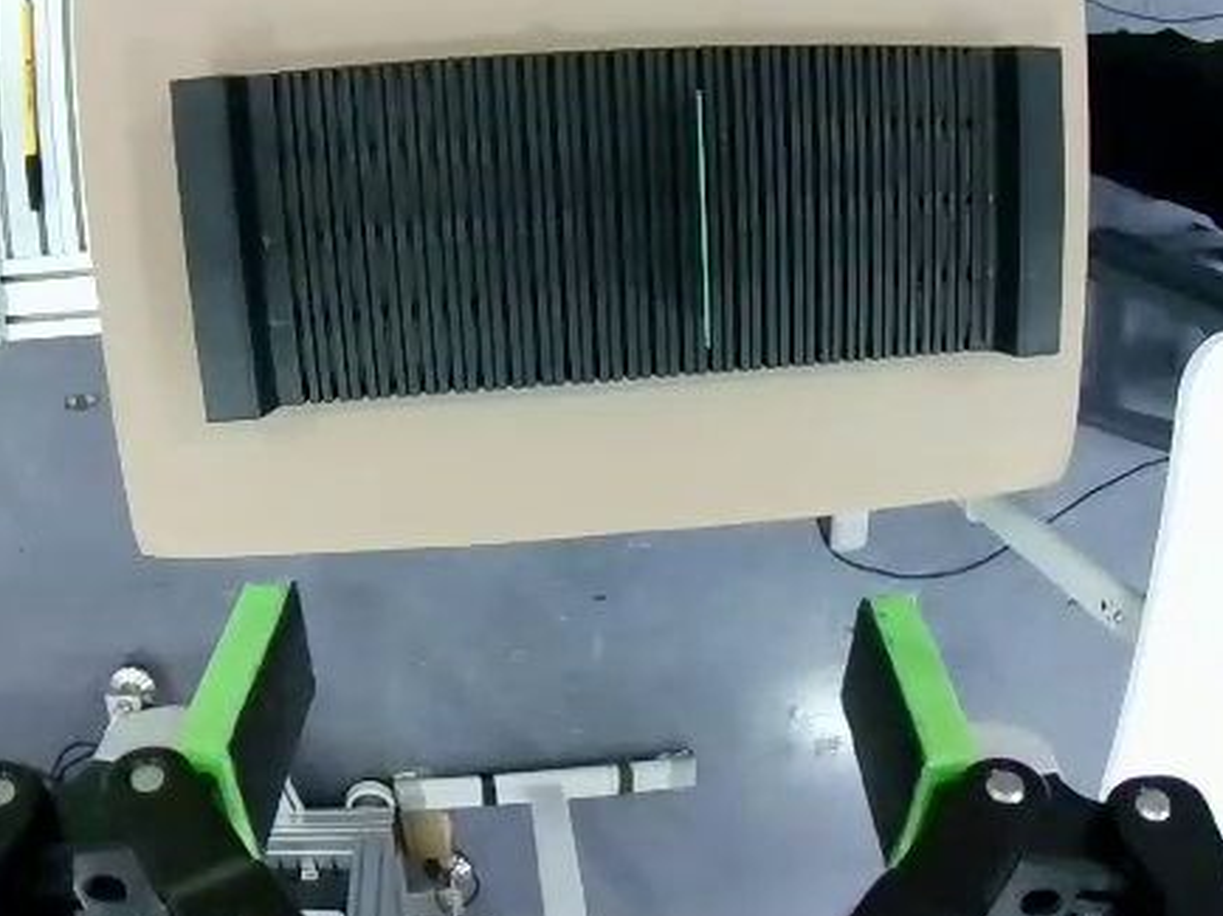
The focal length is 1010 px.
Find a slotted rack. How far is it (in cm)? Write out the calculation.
Location: (480, 226)
Endpoints: (613, 52), (641, 377)
Apparent size = sqrt((641 - 613)^2 + (377 - 52)^2) = 326 px
Physical size ≈ 17.8 cm
Distance = focal length * physical size / apparent size = 1010 * 17.8 / 326 = 55.1 cm
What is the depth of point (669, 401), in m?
0.580
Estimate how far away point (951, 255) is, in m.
0.557
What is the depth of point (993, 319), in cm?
56.6
